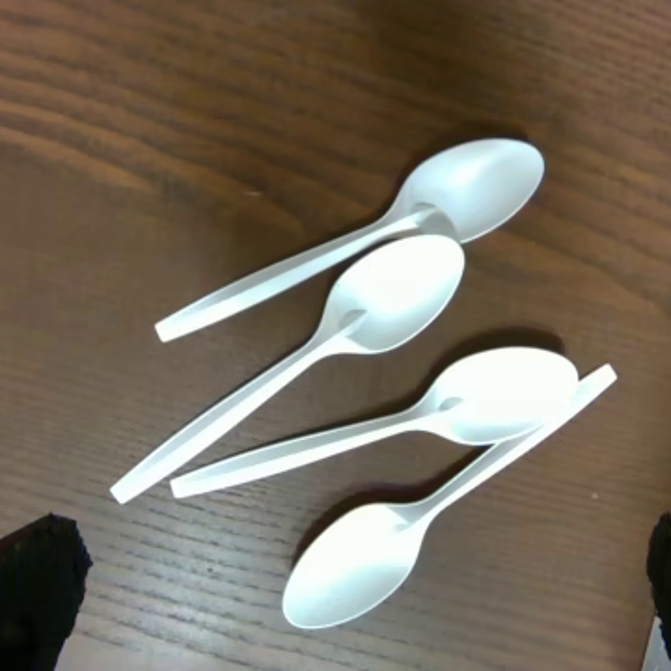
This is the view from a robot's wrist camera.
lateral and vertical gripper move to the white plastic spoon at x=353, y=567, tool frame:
0.2 cm left, 11.7 cm down
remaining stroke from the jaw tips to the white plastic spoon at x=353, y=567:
10.5 cm
